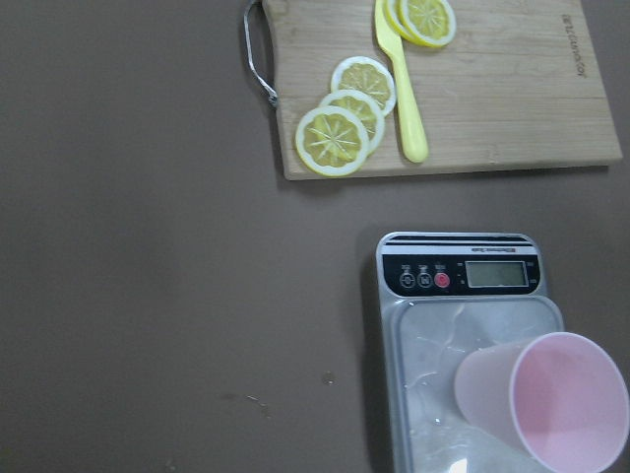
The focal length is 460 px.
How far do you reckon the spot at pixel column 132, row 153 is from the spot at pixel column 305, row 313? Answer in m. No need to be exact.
roughly 0.18 m
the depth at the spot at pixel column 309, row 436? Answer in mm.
roughly 334 mm
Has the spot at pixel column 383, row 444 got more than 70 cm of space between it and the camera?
no
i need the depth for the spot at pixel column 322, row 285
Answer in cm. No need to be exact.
roughly 36 cm
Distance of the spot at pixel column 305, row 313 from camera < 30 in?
yes
